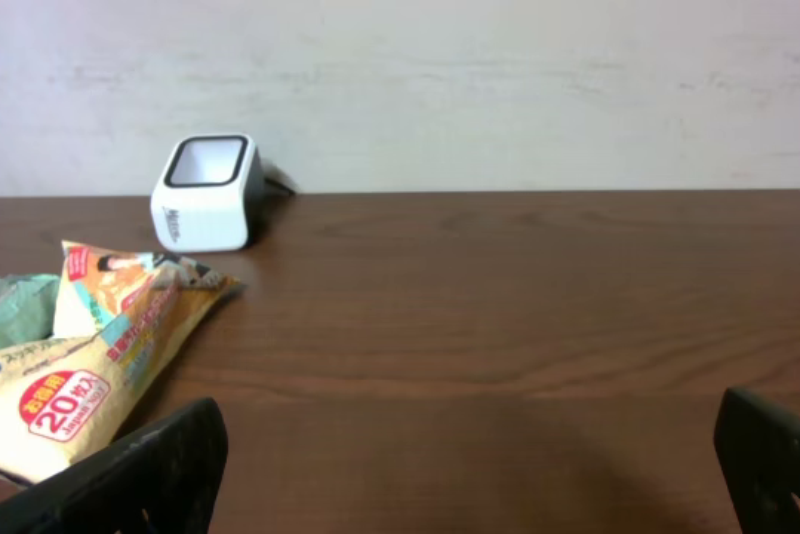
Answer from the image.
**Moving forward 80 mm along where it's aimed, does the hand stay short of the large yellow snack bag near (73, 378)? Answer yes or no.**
yes

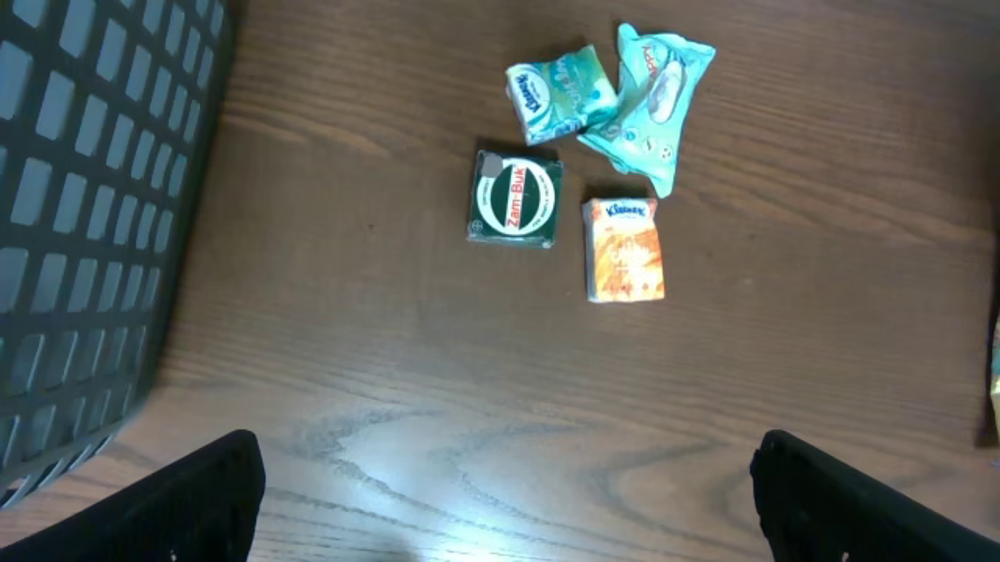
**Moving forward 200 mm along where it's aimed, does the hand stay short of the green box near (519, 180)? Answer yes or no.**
yes

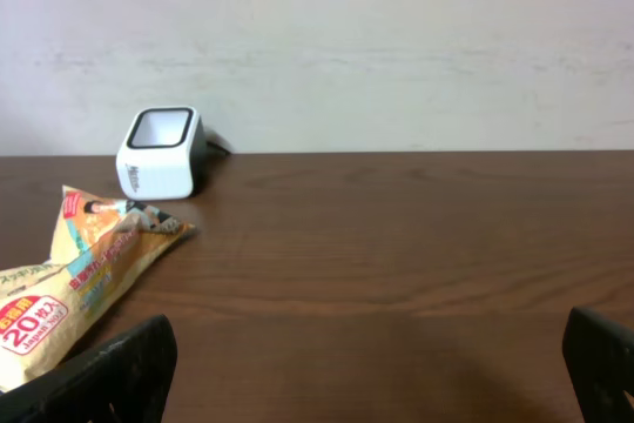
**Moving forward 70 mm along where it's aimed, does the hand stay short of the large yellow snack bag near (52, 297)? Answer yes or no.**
yes

